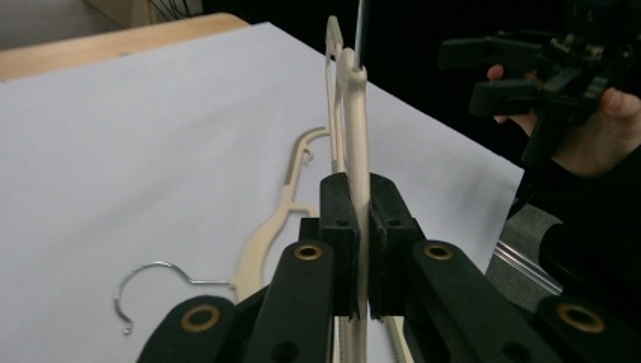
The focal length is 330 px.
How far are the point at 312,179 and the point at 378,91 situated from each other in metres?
0.241

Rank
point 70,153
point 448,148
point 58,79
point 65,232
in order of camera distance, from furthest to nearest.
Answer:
point 448,148, point 58,79, point 70,153, point 65,232

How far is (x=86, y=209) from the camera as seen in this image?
265mm

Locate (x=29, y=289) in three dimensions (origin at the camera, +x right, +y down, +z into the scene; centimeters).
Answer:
(-19.4, 7.2, 21.7)

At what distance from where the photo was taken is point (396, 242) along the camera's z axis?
78 millimetres

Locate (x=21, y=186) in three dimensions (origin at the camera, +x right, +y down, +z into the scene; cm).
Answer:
(-24.3, 0.4, 26.5)

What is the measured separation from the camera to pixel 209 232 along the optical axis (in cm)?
27.9

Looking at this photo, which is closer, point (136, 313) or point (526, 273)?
point (136, 313)

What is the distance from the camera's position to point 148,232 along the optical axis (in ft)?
0.869

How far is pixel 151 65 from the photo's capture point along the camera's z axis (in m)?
0.420

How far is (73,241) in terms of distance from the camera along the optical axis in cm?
24.5

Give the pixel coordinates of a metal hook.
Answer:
(156,265)

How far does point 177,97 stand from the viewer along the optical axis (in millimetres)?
389

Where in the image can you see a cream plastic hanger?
(356, 114)

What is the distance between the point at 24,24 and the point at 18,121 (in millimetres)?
1581

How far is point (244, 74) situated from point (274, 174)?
7.60 inches

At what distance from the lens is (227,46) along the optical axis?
502mm

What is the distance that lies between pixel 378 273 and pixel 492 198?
1.230 ft

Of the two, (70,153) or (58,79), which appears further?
(58,79)
